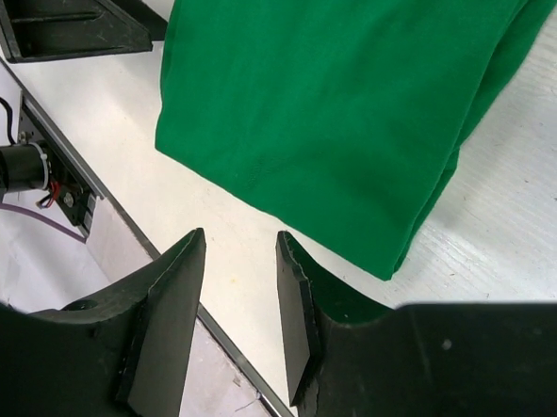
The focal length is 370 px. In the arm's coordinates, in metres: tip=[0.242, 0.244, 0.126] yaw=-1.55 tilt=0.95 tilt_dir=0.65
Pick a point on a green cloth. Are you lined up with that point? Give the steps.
Green cloth: at (327, 88)
Spot straight below the gripper: (340, 206)
Error right in the picture ≈ -0.008 m
Error up in the picture ≈ 0.067 m
Picture right, in the arm's axes = (cos(yaw), sin(yaw)) = (cos(-1.55), sin(-1.55)) = (0.021, -1.000)
Picture up, in the arm's axes = (-sin(yaw), cos(yaw)) = (1.000, 0.021)
Move = error right × picture right + error up × picture up = -0.008 × (0.021, -1.000) + 0.067 × (1.000, 0.021) = (0.067, 0.009) m
New position = tip + move = (0.242, 0.244) + (0.067, 0.009) = (0.309, 0.253) m
Distance to move = √(0.067² + 0.009²) = 0.068 m
Lined up (within 0.02 m)? 0.068 ≥ 0.02, so no
